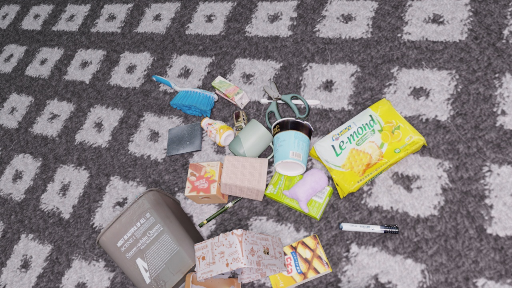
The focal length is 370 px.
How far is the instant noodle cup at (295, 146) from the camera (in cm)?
93.3
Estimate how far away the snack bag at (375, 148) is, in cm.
89.7
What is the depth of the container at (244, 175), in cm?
93.8
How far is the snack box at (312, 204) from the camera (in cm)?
92.7
